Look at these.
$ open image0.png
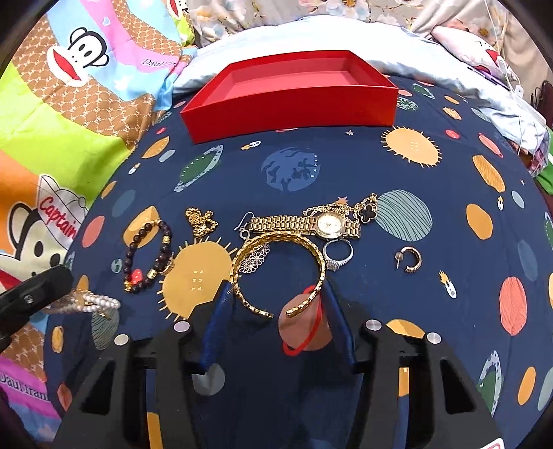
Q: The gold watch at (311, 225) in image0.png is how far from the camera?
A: roughly 148mm
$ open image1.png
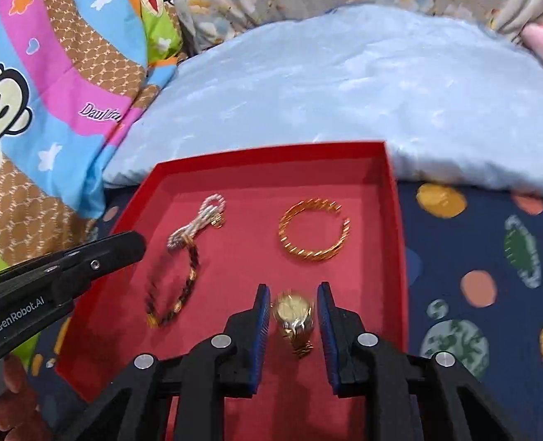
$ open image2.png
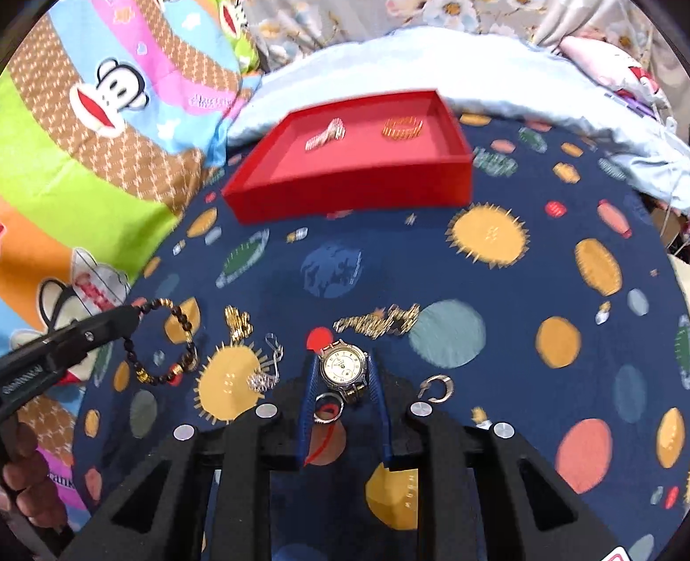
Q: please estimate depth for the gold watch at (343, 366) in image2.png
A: roughly 121mm
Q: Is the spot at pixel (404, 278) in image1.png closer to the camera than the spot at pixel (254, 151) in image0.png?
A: yes
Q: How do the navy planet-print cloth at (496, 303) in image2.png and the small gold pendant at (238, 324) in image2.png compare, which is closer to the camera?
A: the navy planet-print cloth
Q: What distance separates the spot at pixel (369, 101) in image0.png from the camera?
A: roughly 175mm
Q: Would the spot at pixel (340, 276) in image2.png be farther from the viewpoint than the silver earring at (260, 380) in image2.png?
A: yes
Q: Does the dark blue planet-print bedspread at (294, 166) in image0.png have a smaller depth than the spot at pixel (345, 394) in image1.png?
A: no
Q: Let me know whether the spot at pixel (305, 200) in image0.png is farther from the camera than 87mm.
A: yes
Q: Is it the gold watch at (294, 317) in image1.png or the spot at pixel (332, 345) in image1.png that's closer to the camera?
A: the spot at pixel (332, 345) in image1.png
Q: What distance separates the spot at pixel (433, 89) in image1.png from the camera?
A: roughly 265mm
